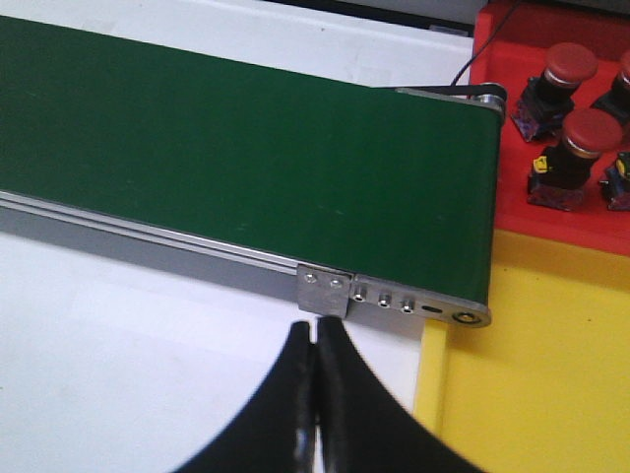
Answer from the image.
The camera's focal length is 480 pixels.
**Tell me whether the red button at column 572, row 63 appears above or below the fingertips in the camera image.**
Above.

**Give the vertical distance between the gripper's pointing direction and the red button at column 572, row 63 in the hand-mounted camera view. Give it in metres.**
up 0.056

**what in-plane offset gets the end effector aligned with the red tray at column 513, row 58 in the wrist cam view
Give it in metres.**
right 0.189, up 0.056

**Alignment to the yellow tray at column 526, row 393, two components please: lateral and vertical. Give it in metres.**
right 0.133, down 0.140

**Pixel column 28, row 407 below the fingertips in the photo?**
Yes.

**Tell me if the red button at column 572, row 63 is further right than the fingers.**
Yes.

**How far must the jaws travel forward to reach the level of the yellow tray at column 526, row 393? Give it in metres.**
0.159

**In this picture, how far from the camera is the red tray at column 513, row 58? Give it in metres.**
0.473

